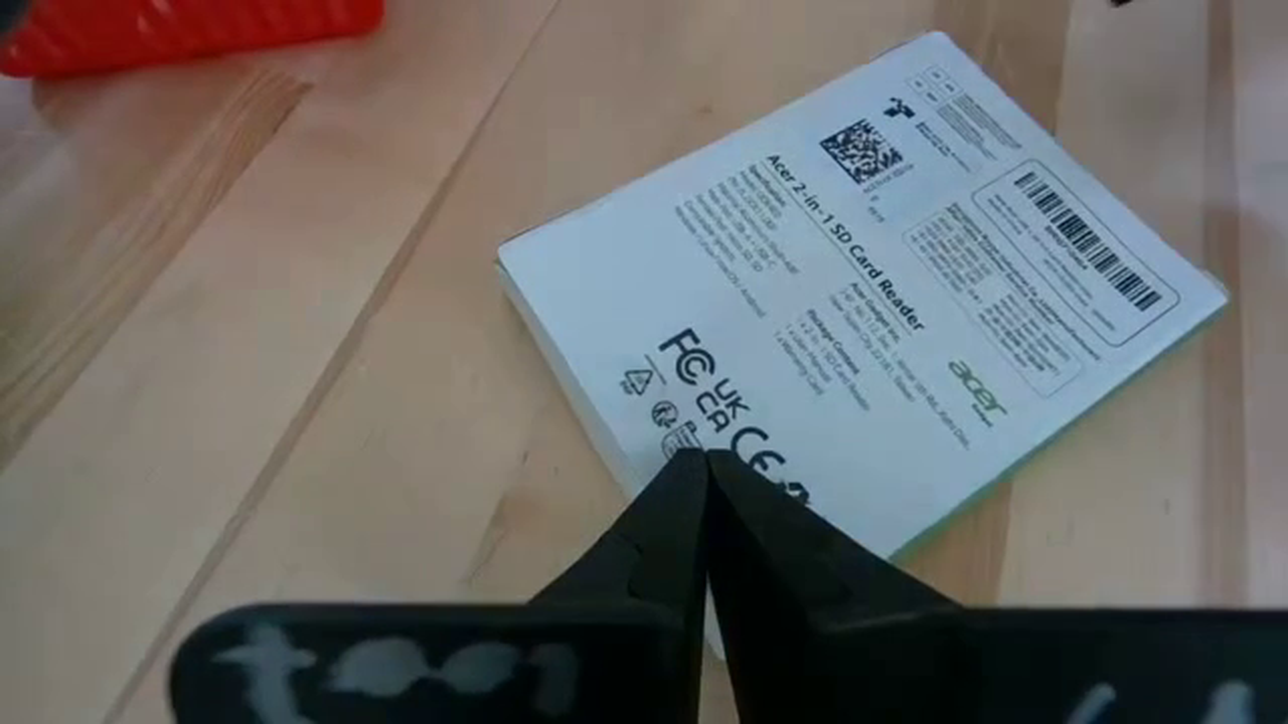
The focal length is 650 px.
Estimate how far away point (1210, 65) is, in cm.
15.1
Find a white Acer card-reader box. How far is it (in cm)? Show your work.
Position in the image: (864, 302)
Endpoints: (765, 117), (978, 489)
Apparent span = √((978 − 765)² + (489 − 117)²) = 429 px
True span ≈ 8.5 cm
Distance = focal length × true span ÷ apparent span = 650 × 8.5 ÷ 429 = 12.9 cm
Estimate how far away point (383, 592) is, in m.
0.10
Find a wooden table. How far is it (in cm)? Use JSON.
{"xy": [302, 363], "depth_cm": 11.7}
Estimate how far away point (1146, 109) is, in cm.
14.6
